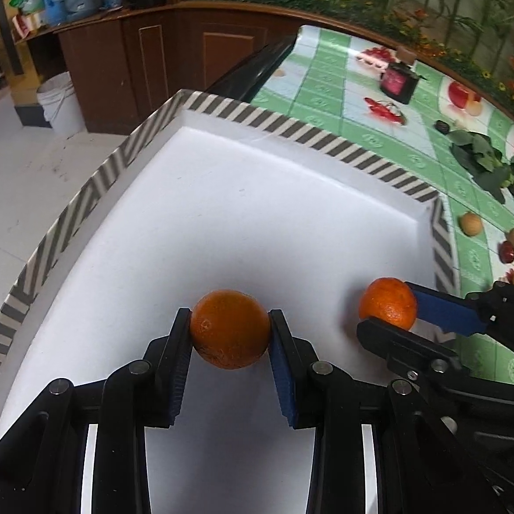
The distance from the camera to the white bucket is 46 inches.
